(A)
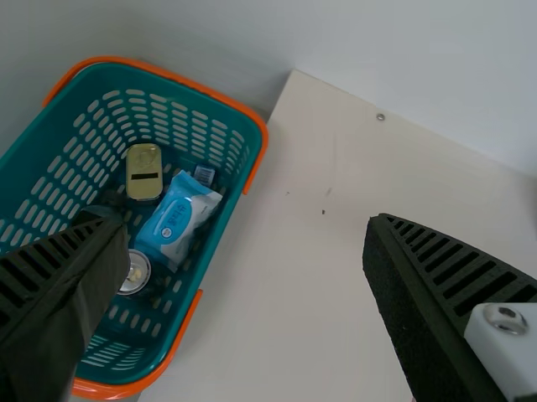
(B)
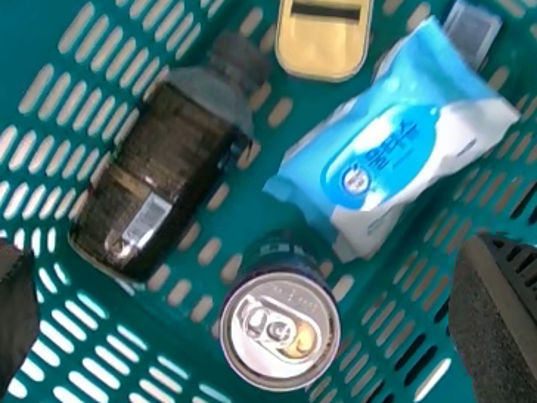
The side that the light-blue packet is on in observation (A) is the left.
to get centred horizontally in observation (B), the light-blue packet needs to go left.
